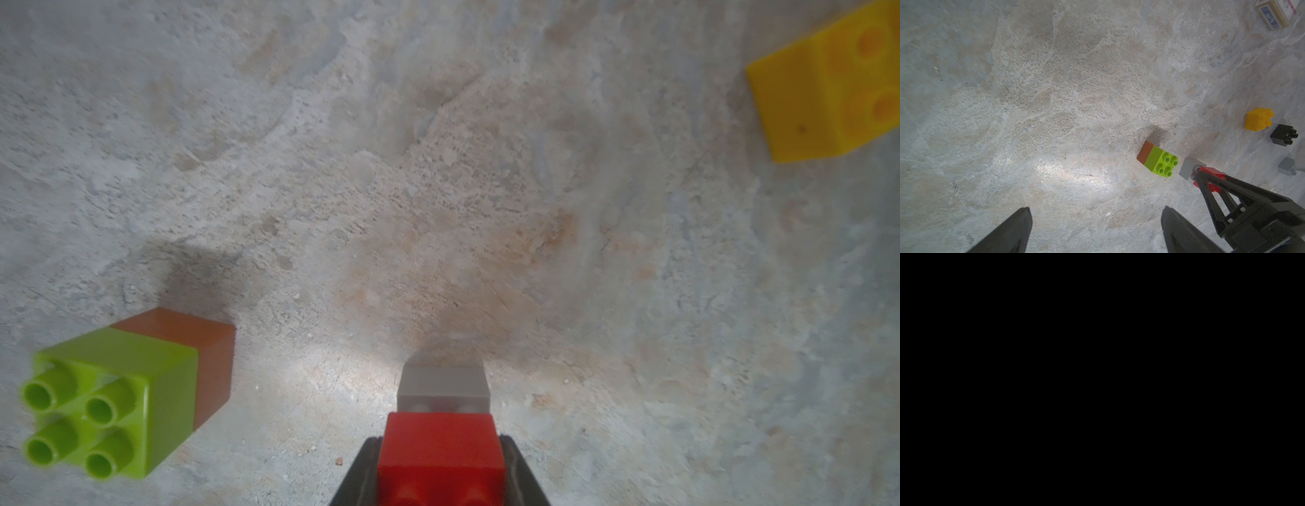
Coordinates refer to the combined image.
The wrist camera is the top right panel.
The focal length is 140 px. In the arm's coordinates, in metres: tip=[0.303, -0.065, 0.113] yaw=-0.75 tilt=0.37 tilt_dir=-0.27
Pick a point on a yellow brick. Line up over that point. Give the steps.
Yellow brick: at (1260, 119)
Where the gripper would land: (1072, 151)
Error right in the picture ≈ 0.328 m
Error up in the picture ≈ 0.021 m
Picture right, in the arm's axes = (cos(yaw), sin(yaw)) = (cos(-0.75), sin(-0.75)) = (0.732, -0.682)
Picture up, in the arm's axes = (-sin(yaw), cos(yaw)) = (0.682, 0.732)
Move = error right · picture right + error up · picture up = 0.328 · (0.732, -0.682) + 0.021 · (0.682, 0.732) = (0.254, -0.208) m
Goal = tip + move = (0.303, -0.065) + (0.254, -0.208) = (0.557, -0.273) m
Length of the move = √(0.254² + (-0.208)²) = 0.328 m
Lined up before moving (within 0.02 m)? 0.328 ≥ 0.02, so no
